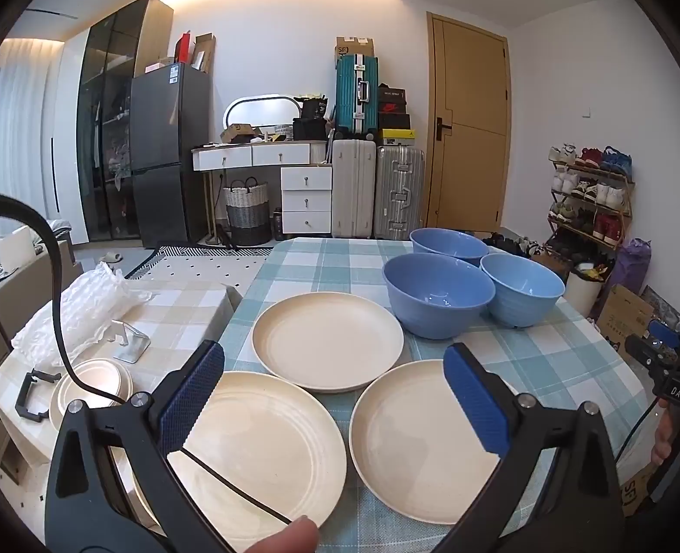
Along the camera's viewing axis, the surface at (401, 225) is 2.20 m out.
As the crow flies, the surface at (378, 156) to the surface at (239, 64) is 1.74 m.
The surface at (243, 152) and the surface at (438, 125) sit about 1.92 m from each other.
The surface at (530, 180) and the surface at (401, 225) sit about 1.62 m from each other.
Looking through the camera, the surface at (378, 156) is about 1.97 m away.
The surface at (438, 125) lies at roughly 2.28 m from the camera.
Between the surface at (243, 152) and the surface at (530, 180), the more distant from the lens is the surface at (530, 180).
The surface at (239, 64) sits 1.87 m from the camera.
